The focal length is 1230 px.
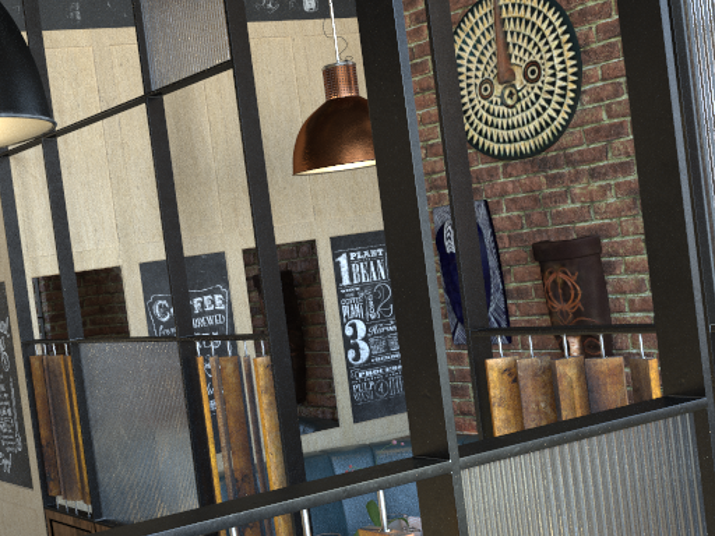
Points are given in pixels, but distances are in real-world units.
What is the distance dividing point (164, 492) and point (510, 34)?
2151mm

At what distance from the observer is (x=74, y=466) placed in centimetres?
404

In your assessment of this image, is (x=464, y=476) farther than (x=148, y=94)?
No

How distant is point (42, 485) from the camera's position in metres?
4.23

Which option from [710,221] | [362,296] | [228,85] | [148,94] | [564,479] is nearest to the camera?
[564,479]

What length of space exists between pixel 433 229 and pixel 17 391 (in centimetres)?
183

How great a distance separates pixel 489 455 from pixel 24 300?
11.0 feet

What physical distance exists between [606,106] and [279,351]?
1909 mm

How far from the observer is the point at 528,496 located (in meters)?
1.19

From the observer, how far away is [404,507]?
477 centimetres

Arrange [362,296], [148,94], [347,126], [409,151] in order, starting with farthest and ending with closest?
[362,296]
[347,126]
[148,94]
[409,151]

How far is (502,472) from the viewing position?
46.0 inches

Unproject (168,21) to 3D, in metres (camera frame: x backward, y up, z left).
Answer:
(-3.19, 0.64, 0.49)

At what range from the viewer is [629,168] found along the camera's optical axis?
4374mm

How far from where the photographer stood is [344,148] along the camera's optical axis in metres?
3.76

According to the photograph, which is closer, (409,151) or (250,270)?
(409,151)

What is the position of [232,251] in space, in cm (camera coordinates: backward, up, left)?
(-478, 6, 48)

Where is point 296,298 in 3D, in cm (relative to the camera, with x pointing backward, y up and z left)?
(-496, -12, 24)

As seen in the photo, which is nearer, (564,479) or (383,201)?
(383,201)

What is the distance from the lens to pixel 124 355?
364 cm

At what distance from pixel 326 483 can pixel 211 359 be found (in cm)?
215

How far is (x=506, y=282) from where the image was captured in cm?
487

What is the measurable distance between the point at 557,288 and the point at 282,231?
3.55 ft
